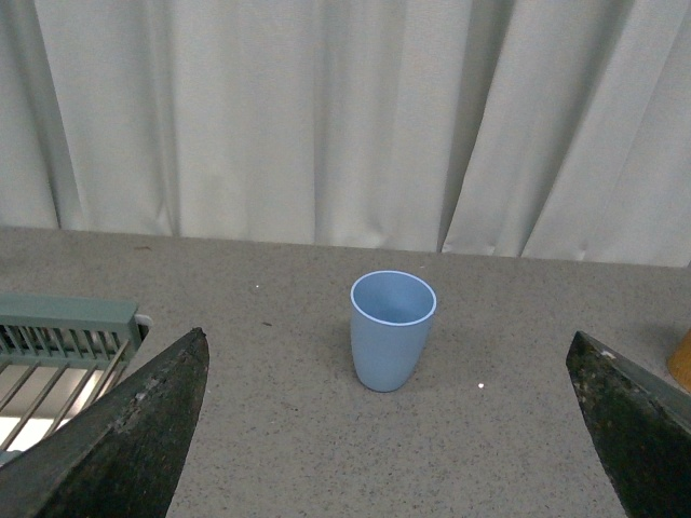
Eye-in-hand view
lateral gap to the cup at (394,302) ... right: 41 mm
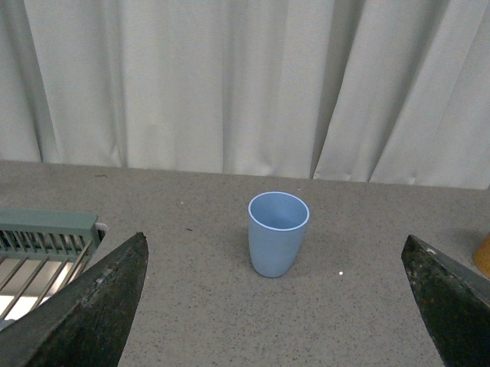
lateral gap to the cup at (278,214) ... right: 38 mm
